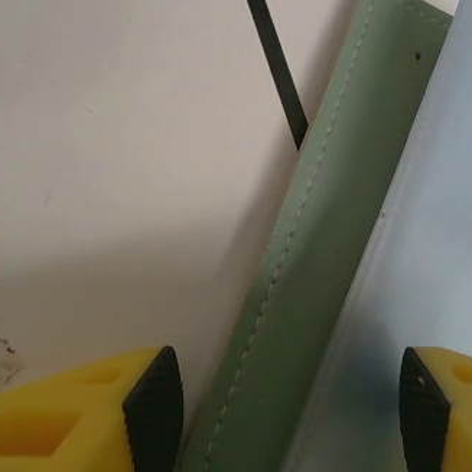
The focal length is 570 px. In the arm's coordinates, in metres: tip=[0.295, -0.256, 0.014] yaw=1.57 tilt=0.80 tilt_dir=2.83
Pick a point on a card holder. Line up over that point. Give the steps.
Card holder: pixel (303, 250)
Going straight down, the gripper lands at: (278, 371)
Error right in the image ≈ 0.005 m
Error up in the image ≈ 0.021 m
Image right, in the arm's axes = (cos(yaw), sin(yaw)) = (cos(1.57), sin(1.57)) = (0.001, 1.000)
Image up, in the arm's axes = (-sin(yaw), cos(yaw)) = (-1.000, 0.001)
Move = error right × image right + error up × image up = 0.005 × (0.001, 1.000) + 0.021 × (-1.000, 0.001) = (-0.021, 0.005) m
Target = tip + move = (0.295, -0.256) + (-0.021, 0.005) = (0.274, -0.251) m
Distance to move = √((-0.021)² + 0.005²) = 0.022 m
Lined up to begin with (within 0.02 m)? 0.022 ≥ 0.02, so no
